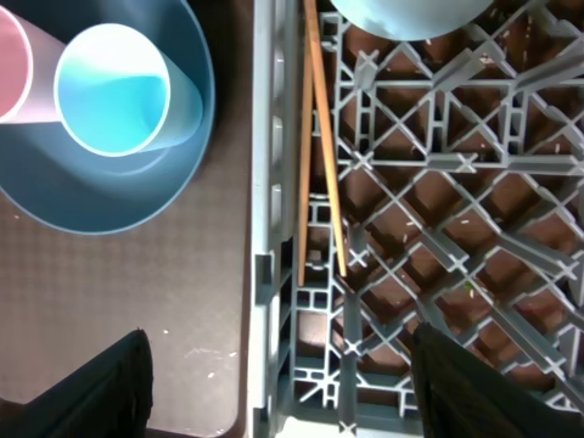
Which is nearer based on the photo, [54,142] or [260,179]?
[260,179]

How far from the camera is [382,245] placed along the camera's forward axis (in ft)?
1.010

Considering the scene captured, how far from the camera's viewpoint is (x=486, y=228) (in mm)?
293

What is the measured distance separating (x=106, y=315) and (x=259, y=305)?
20.0 cm

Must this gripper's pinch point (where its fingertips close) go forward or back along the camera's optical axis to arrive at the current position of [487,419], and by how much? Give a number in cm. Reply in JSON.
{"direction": "back", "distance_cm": 3.4}

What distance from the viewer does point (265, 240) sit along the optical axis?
0.220 metres

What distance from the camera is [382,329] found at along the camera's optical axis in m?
0.301

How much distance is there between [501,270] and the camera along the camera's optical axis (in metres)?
0.298

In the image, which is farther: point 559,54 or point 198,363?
point 198,363

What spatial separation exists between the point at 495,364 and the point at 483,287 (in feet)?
0.207

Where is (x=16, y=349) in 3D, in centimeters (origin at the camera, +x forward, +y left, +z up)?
(37.1, 27.0, -12.8)

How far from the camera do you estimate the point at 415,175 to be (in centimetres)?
28.5

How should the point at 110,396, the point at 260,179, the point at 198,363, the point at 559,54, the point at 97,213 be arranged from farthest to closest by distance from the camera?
the point at 198,363
the point at 97,213
the point at 559,54
the point at 260,179
the point at 110,396

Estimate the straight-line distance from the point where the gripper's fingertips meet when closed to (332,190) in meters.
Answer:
0.201

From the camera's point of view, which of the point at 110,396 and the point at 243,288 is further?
the point at 243,288

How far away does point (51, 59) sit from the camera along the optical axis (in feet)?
0.814

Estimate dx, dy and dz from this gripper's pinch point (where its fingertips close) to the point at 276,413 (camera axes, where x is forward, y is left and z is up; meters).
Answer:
(0.177, 0.006, -0.100)

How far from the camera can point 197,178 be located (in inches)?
12.65

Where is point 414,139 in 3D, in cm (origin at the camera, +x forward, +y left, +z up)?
(27.9, -8.5, 5.6)

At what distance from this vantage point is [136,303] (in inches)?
13.62

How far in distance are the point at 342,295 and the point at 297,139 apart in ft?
0.404

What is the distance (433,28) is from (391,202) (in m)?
0.115

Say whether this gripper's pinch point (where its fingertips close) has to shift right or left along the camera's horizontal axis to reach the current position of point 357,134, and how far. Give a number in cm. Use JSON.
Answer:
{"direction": "right", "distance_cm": 5.1}

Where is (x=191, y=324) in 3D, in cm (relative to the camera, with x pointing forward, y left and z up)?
(34.1, 8.8, -9.2)

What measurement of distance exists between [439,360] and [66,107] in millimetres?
251

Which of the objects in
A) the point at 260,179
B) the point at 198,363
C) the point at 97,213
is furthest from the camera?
the point at 198,363

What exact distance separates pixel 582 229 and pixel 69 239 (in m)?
0.403
